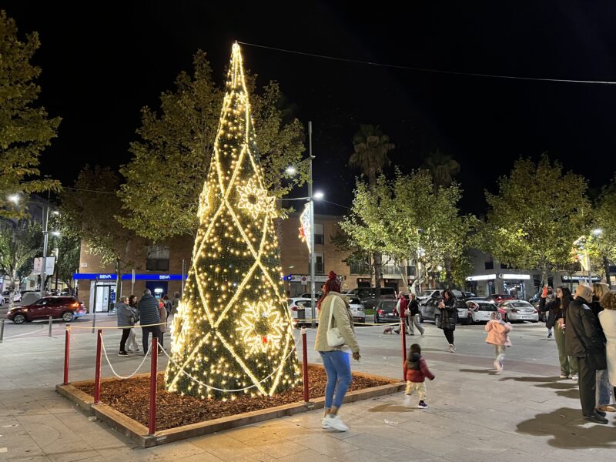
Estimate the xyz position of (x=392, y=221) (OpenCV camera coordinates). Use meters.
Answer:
(5.09, -0.58, 26.67)

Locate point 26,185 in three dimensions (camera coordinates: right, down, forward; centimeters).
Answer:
(-807, -131, 1266)

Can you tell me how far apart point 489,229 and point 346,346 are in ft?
98.6

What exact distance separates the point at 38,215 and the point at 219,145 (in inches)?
3038

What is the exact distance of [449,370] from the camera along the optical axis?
29.3ft

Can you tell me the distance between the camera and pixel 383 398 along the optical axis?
261 inches

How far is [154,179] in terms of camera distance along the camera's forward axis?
15.8m

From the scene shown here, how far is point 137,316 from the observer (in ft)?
44.7

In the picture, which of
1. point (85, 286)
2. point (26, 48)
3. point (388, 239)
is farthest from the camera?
point (85, 286)

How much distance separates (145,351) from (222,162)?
6.99 m

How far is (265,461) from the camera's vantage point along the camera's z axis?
13.8 ft

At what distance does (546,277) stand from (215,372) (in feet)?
93.2

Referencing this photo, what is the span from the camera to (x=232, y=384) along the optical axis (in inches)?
241

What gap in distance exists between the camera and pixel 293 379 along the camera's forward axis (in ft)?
22.3

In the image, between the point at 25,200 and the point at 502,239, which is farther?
the point at 502,239

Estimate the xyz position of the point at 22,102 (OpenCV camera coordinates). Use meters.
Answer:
(-8.07, -3.63, 12.49)

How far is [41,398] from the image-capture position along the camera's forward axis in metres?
6.90

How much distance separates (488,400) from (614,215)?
32428 mm

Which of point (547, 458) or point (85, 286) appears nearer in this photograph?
point (547, 458)

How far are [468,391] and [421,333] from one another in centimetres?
861

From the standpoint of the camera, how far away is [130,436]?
16.1 feet

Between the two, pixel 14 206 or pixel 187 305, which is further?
pixel 14 206

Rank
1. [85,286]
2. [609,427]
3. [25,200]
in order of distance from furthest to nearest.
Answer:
[85,286] → [25,200] → [609,427]
